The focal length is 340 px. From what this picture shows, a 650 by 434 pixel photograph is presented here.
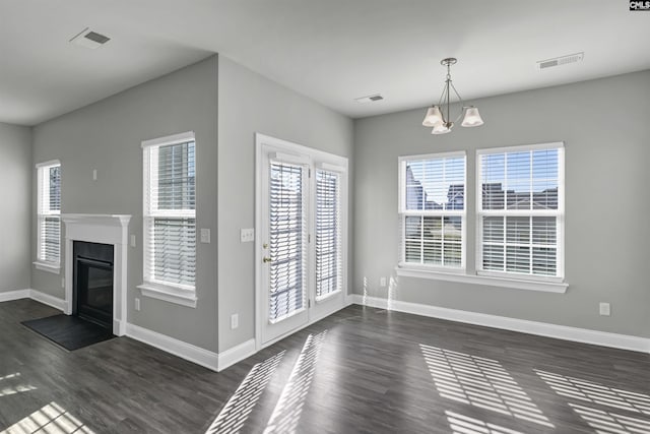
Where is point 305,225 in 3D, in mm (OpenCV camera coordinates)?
(-245, 100, 4223)

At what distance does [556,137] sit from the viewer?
154 inches

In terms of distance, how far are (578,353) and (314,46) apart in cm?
397

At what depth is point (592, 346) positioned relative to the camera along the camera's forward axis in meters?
3.67

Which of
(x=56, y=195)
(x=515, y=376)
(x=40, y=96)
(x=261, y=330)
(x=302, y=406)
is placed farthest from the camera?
(x=56, y=195)

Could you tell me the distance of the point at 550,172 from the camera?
3.98 m

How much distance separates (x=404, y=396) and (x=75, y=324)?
414 cm

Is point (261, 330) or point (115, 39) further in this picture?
point (261, 330)

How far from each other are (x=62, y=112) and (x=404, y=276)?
5463 millimetres

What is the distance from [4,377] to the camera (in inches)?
117

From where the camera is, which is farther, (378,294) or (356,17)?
(378,294)

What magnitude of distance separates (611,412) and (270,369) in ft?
8.68

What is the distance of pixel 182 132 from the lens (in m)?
3.39

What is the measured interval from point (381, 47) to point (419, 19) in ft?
1.59

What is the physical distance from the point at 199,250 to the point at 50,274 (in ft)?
12.4

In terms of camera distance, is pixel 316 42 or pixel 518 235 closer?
pixel 316 42

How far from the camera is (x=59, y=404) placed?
257 cm

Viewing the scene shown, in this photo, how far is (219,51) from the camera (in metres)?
3.06

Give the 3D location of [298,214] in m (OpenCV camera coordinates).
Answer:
(-0.32, -0.02, 4.10)

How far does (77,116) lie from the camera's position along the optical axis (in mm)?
4754

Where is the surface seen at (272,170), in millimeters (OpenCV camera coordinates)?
(-566, -506, 3697)

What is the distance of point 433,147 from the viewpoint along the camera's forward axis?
4680 mm

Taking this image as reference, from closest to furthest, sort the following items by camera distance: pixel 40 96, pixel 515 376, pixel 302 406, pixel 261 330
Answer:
pixel 302 406 < pixel 515 376 < pixel 261 330 < pixel 40 96
